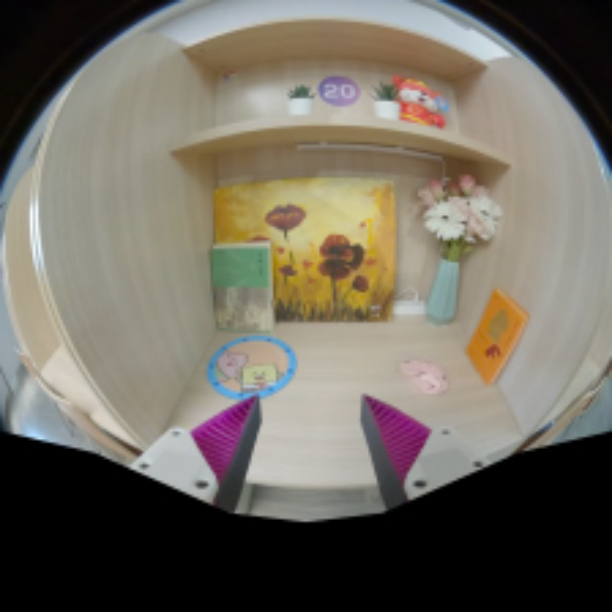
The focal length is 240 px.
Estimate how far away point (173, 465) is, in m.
0.066
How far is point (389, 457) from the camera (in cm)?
8.2
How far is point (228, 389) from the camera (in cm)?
47.9
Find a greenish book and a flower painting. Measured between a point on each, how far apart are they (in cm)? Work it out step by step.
Greenish book: at (244, 282), depth ≈ 62.1 cm
Flower painting: at (307, 247), depth ≈ 62.0 cm
Offset in the image plane ≈ 19.1 cm
Depth offset = 62.1 − 62.0 = 0.1 cm
Total distance = √(offset in the image plane² + depth offset²) = √(19.1² + 0.1²) = 19.1 cm
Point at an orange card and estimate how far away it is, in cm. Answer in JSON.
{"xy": [495, 334], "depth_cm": 40.6}
